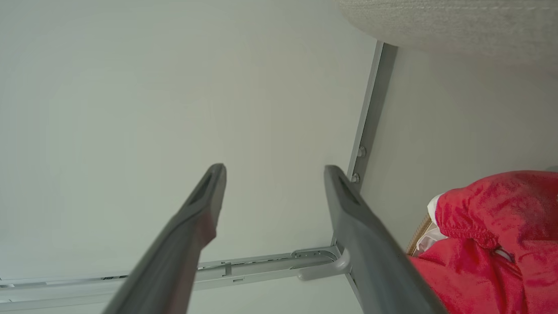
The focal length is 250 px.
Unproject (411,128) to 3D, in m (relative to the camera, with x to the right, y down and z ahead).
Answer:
(0.338, -0.072, 0.645)

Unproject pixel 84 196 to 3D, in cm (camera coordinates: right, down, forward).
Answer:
(-53.9, 11.1, 65.6)

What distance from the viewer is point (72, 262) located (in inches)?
29.50

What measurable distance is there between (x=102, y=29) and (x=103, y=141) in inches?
10.42

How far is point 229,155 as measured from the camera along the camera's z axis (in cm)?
70.2

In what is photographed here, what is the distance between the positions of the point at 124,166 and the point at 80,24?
0.347 metres

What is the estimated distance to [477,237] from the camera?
349 millimetres

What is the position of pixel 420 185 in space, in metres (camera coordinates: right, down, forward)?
(0.349, 0.071, 0.628)

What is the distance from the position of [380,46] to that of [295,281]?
2.415 ft

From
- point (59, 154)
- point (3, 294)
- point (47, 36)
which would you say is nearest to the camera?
point (47, 36)

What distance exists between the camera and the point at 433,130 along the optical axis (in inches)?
22.85

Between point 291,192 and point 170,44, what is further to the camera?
point 291,192

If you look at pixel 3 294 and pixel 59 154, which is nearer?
pixel 59 154

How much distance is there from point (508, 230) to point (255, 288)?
68.5cm

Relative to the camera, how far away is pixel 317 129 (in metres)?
0.719

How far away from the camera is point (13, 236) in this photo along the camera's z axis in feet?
2.147

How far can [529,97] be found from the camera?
389 mm

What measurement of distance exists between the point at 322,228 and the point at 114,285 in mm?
712

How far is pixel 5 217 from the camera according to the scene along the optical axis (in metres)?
0.623

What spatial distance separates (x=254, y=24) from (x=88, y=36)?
35.8cm

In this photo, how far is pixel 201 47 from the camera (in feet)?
1.823

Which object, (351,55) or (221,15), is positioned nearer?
(221,15)

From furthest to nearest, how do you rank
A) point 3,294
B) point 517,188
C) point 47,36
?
point 3,294 > point 47,36 > point 517,188
